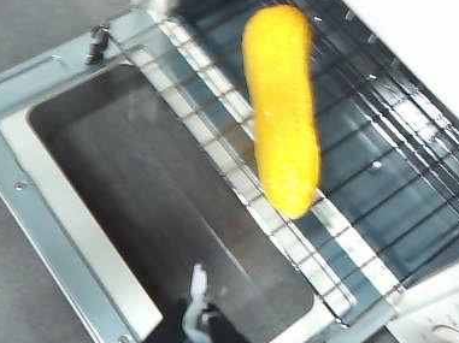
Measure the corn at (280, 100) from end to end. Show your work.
Real size ≈ 12.8 cm
Edge pixels: (274, 5), (289, 218)
Size in pixels = sqrt((289 - 274)^2 + (218 - 5)^2) = 214 px
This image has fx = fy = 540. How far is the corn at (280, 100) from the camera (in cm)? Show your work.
Distance = focal length * real size / size in pixels = 540 * 12.8 / 214 = 32.3 cm
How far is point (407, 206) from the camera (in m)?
0.39
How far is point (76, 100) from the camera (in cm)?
42.1
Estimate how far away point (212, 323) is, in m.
0.11
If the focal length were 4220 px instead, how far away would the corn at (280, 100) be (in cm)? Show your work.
Distance = focal length * real size / size in pixels = 4220 * 12.8 / 214 = 252.4 cm
